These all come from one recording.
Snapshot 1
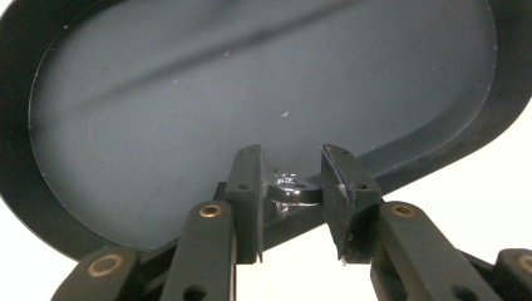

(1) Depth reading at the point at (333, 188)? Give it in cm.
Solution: Depth: 9.2 cm.
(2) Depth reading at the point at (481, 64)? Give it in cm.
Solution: About 18.4 cm from the camera.
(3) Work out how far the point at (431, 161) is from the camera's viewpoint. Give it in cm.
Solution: The point at (431, 161) sits about 16.7 cm away.
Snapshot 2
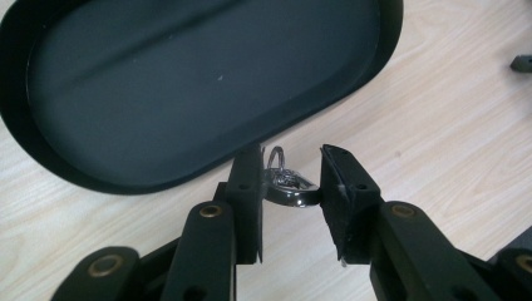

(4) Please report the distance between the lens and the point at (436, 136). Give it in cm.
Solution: About 26.8 cm.
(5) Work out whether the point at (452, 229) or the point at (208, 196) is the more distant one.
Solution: That's the point at (452, 229).
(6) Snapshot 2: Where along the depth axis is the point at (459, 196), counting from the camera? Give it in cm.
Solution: 27.7 cm from the camera.
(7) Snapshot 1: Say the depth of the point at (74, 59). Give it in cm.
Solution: Approximately 14.2 cm.
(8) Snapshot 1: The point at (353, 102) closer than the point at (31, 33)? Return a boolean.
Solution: false
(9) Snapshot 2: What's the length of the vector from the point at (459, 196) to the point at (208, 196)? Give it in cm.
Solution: 25.1 cm
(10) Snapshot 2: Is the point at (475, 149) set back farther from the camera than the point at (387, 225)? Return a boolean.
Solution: true
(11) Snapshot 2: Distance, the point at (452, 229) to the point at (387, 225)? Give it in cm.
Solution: It's about 27.1 cm.
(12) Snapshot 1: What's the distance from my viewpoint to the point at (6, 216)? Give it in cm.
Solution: 13.7 cm from the camera.
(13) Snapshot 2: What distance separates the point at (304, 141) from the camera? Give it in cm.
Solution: 23.6 cm or so.
